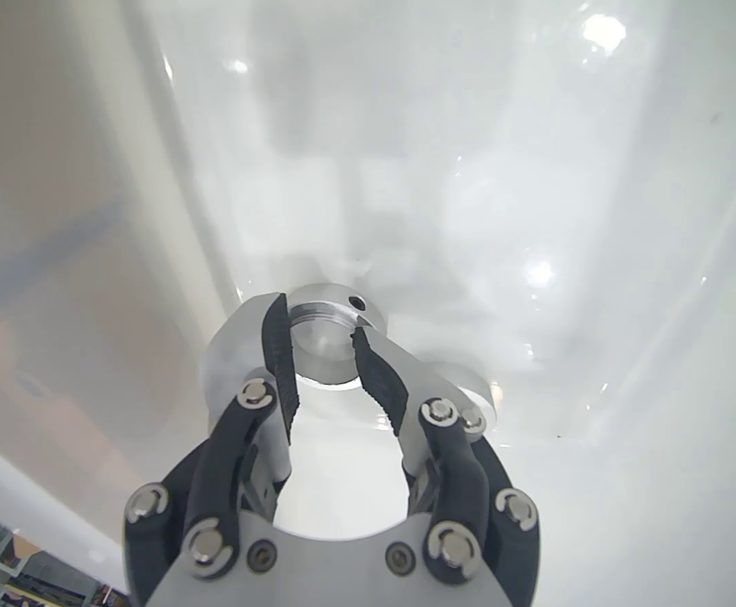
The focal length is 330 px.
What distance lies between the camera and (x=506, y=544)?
2.59 inches

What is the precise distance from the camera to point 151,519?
0.062 m

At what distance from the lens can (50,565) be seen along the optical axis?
233.1 centimetres

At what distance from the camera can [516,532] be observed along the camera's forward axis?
68 mm

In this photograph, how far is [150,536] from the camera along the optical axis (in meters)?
0.060

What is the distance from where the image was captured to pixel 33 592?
2.102m

